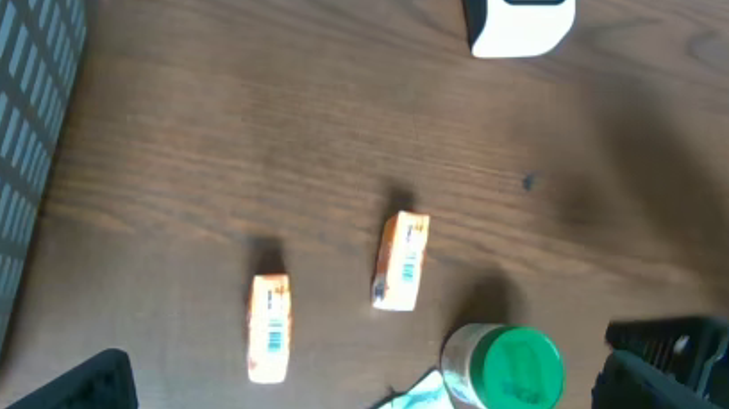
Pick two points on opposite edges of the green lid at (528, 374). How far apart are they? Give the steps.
True size ≈ 6.6 cm
Edge pixels: (470, 374), (563, 374)
Size in pixels = 563 − 470 = 93 px
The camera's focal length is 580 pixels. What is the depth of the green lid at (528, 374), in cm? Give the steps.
Depth = focal length × true size / size in pixels = 580 × 6.6 / 93 = 41.2 cm
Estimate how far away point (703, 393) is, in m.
0.298
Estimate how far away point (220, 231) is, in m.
0.470
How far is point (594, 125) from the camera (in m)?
0.580
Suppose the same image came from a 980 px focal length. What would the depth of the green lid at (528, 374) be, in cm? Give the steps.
Depth = focal length × true size / size in pixels = 980 × 6.6 / 93 = 69.5 cm
